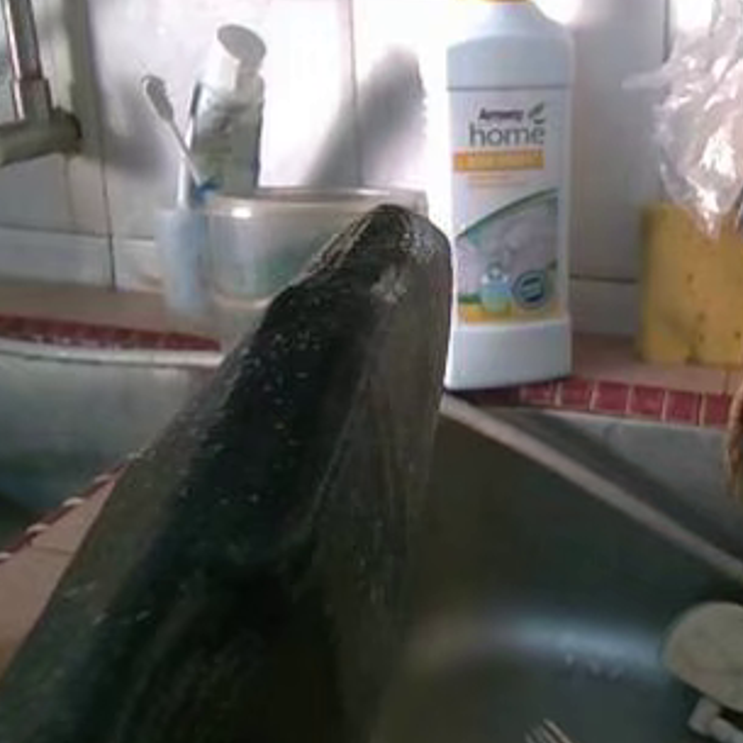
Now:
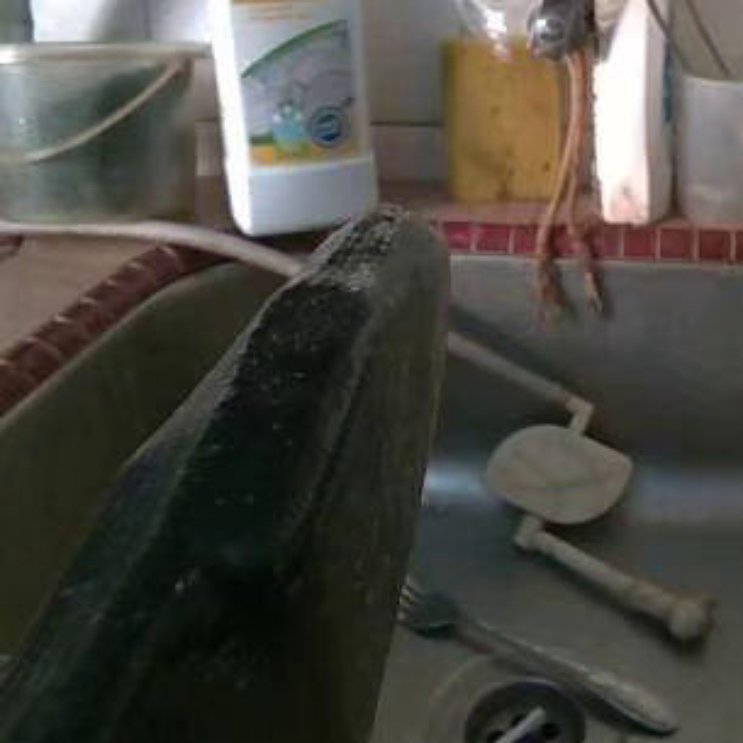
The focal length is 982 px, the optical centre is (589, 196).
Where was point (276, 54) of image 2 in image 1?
[490, 220]
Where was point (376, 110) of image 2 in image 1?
[574, 269]
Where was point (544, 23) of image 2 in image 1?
out of view
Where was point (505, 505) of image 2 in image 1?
[680, 683]
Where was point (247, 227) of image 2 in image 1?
[447, 382]
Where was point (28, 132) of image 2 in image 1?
[257, 281]
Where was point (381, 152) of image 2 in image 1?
[575, 311]
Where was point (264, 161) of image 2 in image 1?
[469, 320]
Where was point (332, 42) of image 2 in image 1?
[542, 209]
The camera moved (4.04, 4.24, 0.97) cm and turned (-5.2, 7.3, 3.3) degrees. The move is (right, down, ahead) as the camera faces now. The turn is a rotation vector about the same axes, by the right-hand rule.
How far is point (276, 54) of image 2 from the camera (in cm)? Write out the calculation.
Match in image 1: (490, 220)
Lens distortion: small
With the camera's turn undone = (490, 220) rotated by (5.2, -7.3, -3.3) degrees = (360, 140)
Disparity in y = 140 - 54 = 86 px
Pixels from centre = 140 - 196 = -56 px
Depth = (focal length * move down - pixels from centre * move ahead) / disparity = (982 * 4.24 - (-56) * 0.97) / 86 = (4163.68 - (-54.32)) / 86 = 4218 / 86 = 49.0 cm
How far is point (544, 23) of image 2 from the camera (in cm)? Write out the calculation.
Match in image 1: out of view, so can't triangulate
Depth: about 48.4 cm
